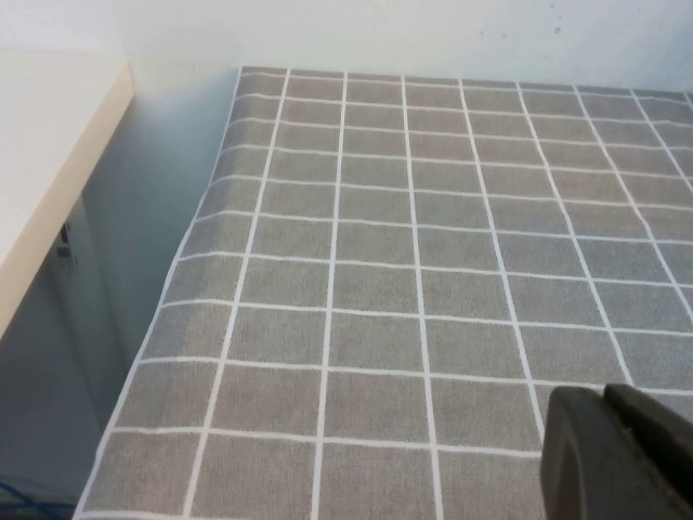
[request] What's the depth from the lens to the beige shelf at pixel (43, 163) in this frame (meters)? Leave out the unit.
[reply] 0.447
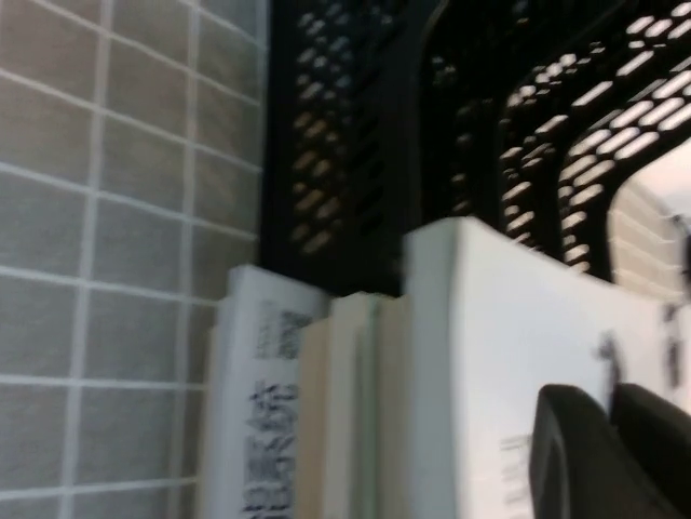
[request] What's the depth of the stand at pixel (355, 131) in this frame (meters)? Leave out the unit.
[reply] 0.324
